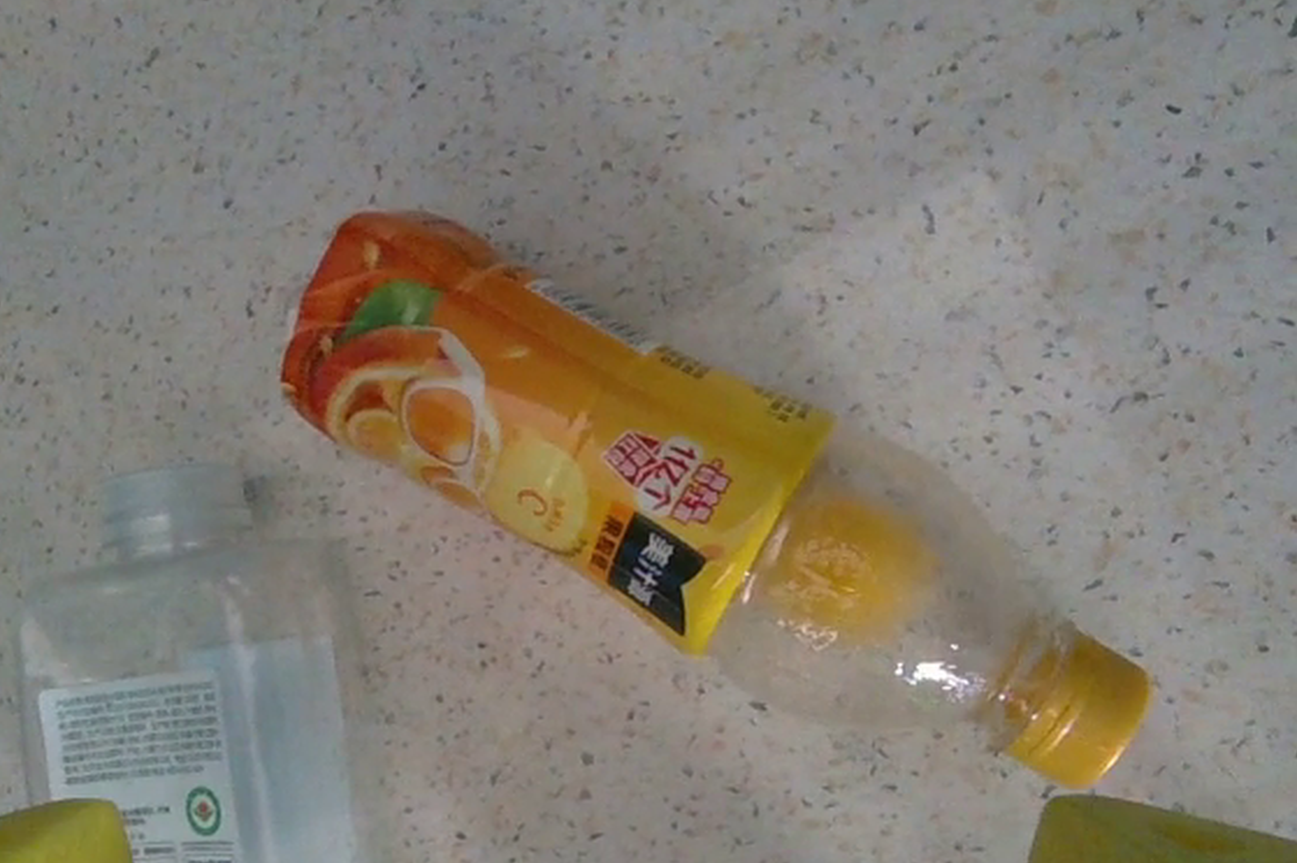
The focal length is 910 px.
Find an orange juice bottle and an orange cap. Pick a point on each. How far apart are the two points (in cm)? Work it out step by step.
Orange juice bottle: pixel (794, 548), depth ≈ 17.9 cm
Orange cap: pixel (1093, 692), depth ≈ 17.6 cm
Gap in the image plane ≈ 6.4 cm
Depth gap = 17.9 − 17.6 = 0.3 cm
Total distance = √(gap in the image plane² + depth gap²) = √(6.4² + 0.3²) = 6.4 cm
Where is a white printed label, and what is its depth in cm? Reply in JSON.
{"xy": [138, 741], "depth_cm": 23.9}
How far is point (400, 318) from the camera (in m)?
0.207
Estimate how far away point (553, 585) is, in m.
0.258
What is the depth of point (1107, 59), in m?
0.217
